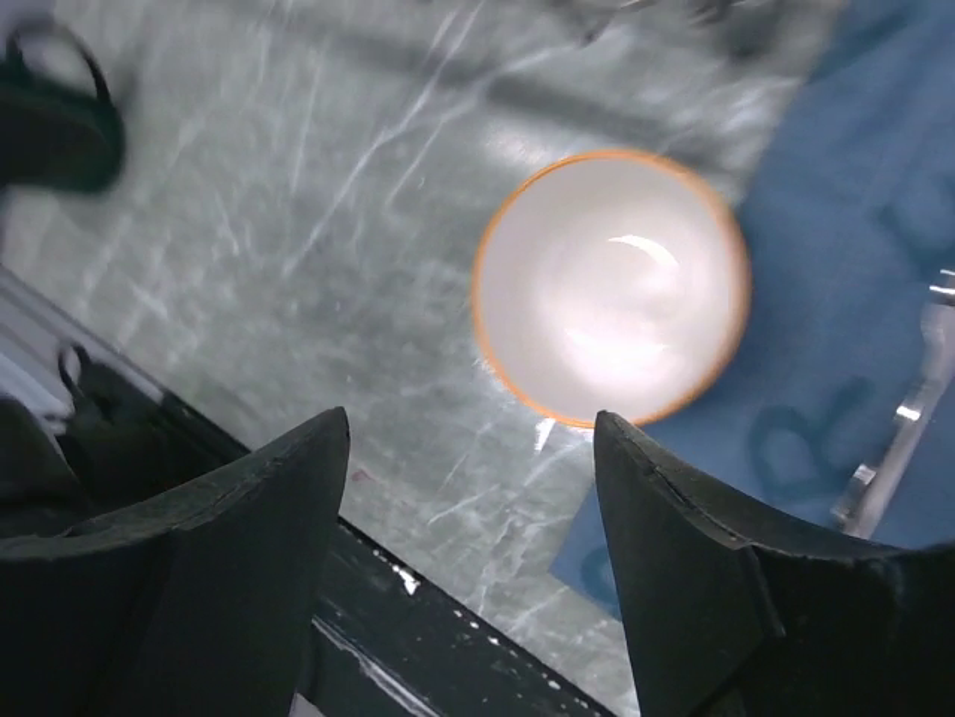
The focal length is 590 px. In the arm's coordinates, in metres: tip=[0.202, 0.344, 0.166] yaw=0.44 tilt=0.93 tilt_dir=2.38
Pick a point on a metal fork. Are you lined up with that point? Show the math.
Metal fork: pixel (870, 492)
Where the gripper would land, going straight down: (593, 391)
Offset right in the image ≈ 0.107 m
Offset up in the image ≈ -0.042 m
Image right, in the arm's axes = (cos(yaw), sin(yaw)) = (cos(0.44), sin(0.44)) = (0.905, 0.426)
Image up, in the arm's axes = (-sin(yaw), cos(yaw)) = (-0.426, 0.905)
Move = offset right × image right + offset up × image up = 0.107 × (0.905, 0.426) + (-0.042) × (-0.426, 0.905) = (0.115, 0.008) m
Goal = tip + move = (0.202, 0.344) + (0.115, 0.008) = (0.317, 0.352) m
Distance to move = √(0.115² + 0.008²) = 0.115 m
Lined up (within 0.02 m)? 0.115 ≥ 0.02, so no
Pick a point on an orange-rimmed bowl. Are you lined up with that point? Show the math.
Orange-rimmed bowl: pixel (612, 280)
Where the gripper would land, going straight down: (593, 391)
Offset right in the image ≈ 0.001 m
Offset up in the image ≈ 0.049 m
Image right, in the arm's axes = (cos(yaw), sin(yaw)) = (cos(0.44), sin(0.44)) = (0.905, 0.426)
Image up, in the arm's axes = (-sin(yaw), cos(yaw)) = (-0.426, 0.905)
Move = offset right × image right + offset up × image up = 0.001 × (0.905, 0.426) + 0.049 × (-0.426, 0.905) = (-0.020, 0.045) m
Goal = tip + move = (0.202, 0.344) + (-0.020, 0.045) = (0.182, 0.389) m
Distance to move = √((-0.020)² + 0.045²) = 0.049 m
Lined up (within 0.02 m)? 0.049 ≥ 0.02, so no
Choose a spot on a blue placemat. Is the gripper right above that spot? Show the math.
Blue placemat: pixel (846, 212)
Where the gripper would land, going straight down: (593, 391)
Offset right in the image ≈ 0.097 m
Offset up in the image ≈ 0.075 m
Image right, in the arm's axes = (cos(yaw), sin(yaw)) = (cos(0.44), sin(0.44)) = (0.905, 0.426)
Image up, in the arm's axes = (-sin(yaw), cos(yaw)) = (-0.426, 0.905)
Move = offset right × image right + offset up × image up = 0.097 × (0.905, 0.426) + 0.075 × (-0.426, 0.905) = (0.056, 0.109) m
Goal = tip + move = (0.202, 0.344) + (0.056, 0.109) = (0.258, 0.453) m
Distance to move = √(0.056² + 0.109²) = 0.123 m
Lined up (within 0.02 m)? 0.123 ≥ 0.02, so no
